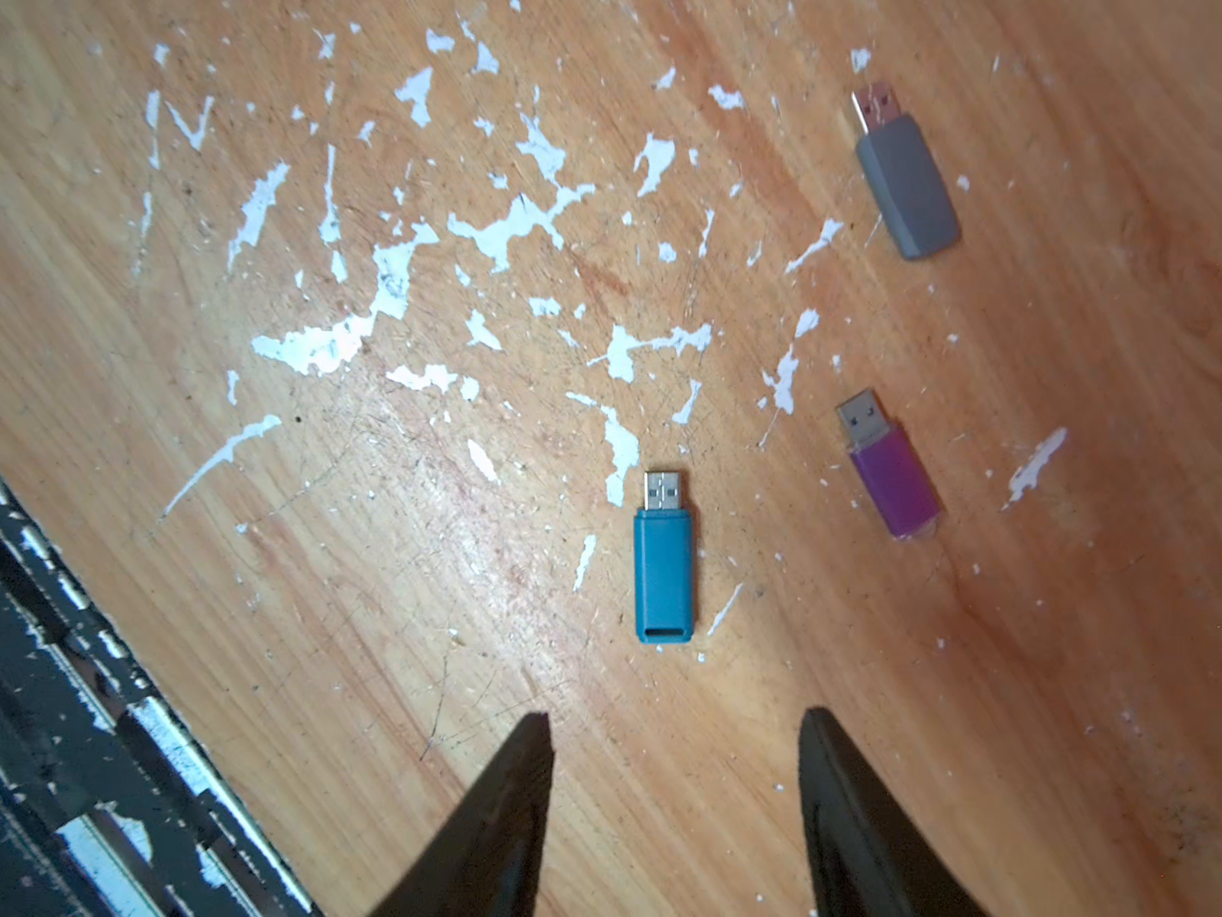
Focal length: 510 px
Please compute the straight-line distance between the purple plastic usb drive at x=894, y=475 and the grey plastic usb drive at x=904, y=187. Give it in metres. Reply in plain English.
The real-world distance between the purple plastic usb drive at x=894, y=475 and the grey plastic usb drive at x=904, y=187 is approximately 0.089 m.
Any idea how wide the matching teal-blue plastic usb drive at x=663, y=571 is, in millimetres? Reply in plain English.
For the matching teal-blue plastic usb drive at x=663, y=571, the width is 20 mm.
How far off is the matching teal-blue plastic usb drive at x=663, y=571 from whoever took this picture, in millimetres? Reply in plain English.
The depth of the matching teal-blue plastic usb drive at x=663, y=571 is 174 mm.
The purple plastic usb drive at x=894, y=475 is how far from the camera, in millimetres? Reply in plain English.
The estimated depth of the purple plastic usb drive at x=894, y=475 from the camera is 173 mm.
